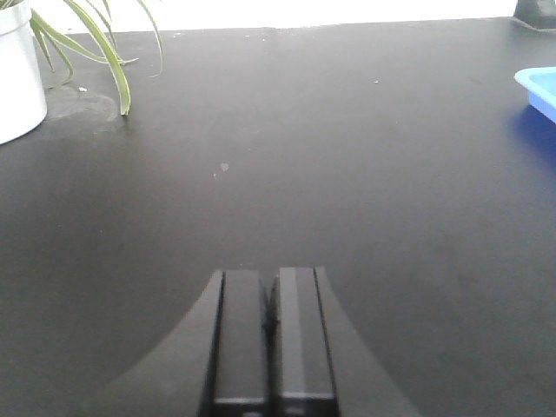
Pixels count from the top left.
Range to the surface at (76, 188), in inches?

15.4 inches

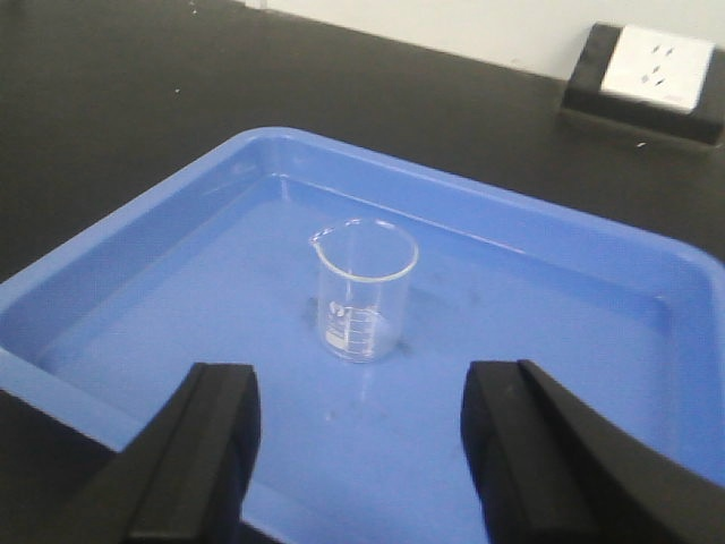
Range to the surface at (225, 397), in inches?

3.8 inches

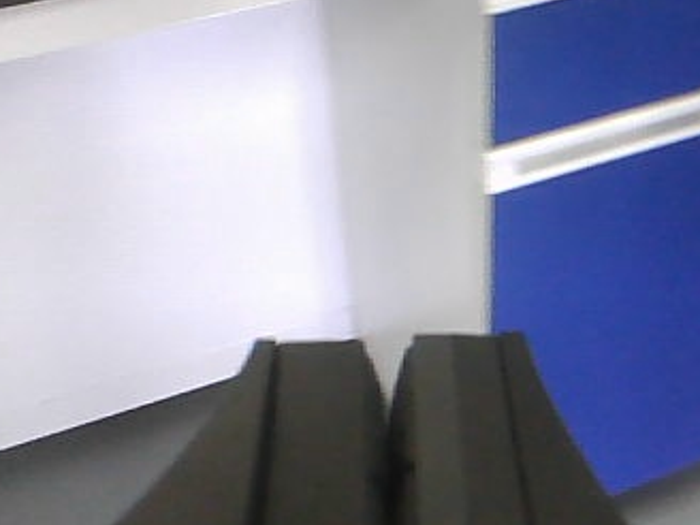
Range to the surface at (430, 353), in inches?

4.4 inches

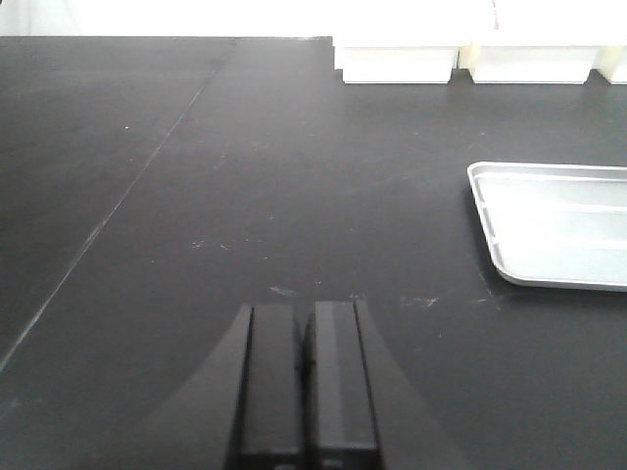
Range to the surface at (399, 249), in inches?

13.8 inches

